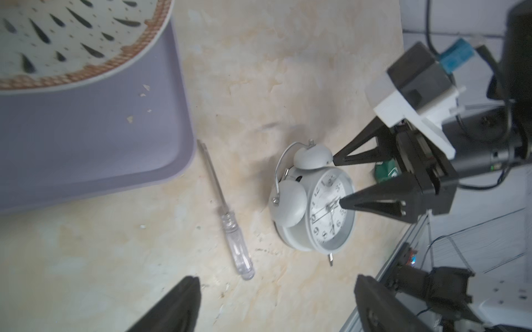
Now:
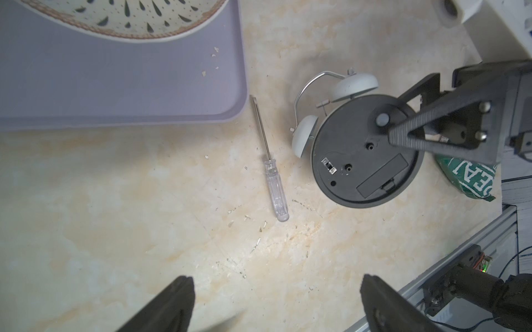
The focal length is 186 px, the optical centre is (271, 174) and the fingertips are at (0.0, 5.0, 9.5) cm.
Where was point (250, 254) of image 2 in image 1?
[212, 327]
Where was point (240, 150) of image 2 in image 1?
[189, 208]
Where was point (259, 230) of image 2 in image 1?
[220, 295]
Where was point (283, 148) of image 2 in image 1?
[241, 195]
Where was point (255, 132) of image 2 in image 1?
[207, 182]
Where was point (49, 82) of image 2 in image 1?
out of view
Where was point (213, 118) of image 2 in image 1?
[151, 178]
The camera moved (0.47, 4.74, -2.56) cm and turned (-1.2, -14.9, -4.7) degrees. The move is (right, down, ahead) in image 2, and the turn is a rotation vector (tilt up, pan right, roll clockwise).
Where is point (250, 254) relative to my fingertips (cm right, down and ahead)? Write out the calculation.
In image 1: (212, 327)
Lens distortion: small
Without the rotation = (212, 327) rotated by (1.2, 14.9, 4.7) degrees = (252, 310)
Shift in y = 310 − 254 = 56 px
Pixels from centre = 310 − 174 = 136 px
Depth = (focal length × move down − pixels from centre × move ahead) ÷ shift = (186 × 4.74 − 136 × (-2.56)) ÷ 56 = (881.64 − (-348.16)) ÷ 56 = 1229.8 ÷ 56 = 22.0 cm
Right of the camera ≈ -2.5 cm
Down from the camera ≈ 8.9 cm
From the fingertips = (right, down, depth) − fingertips = (-2.5, 8.9, 22.0) − (0.0, 5.0, 9.5) = (-2.5, 3.9, 12.5) cm
Would the fingertips close on that exact spot? no
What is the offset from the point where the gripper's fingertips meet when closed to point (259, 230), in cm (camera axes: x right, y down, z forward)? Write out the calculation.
In image 1: (220, 295)
Lens distortion: small
Without the rotation = (220, 295) rotated by (1.2, 14.9, 4.7) degrees = (261, 282)
Shift in y = 282 − 230 = 52 px
Pixels from centre = 282 − 174 = 108 px
Depth = (focal length × move down − pixels from centre × move ahead) ÷ shift = (186 × 4.74 − 108 × (-2.56)) ÷ 52 = (881.64 − (-276.48)) ÷ 52 = 1158.12 ÷ 52 = 22.3 cm
Right of the camera ≈ -1.4 cm
Down from the camera ≈ 6.3 cm
From the fingertips = (right, down, depth) − fingertips = (-1.4, 6.3, 22.3) − (0.0, 5.0, 9.5) = (-1.4, 1.3, 12.8) cm
Would the fingertips close on that exact spot? no
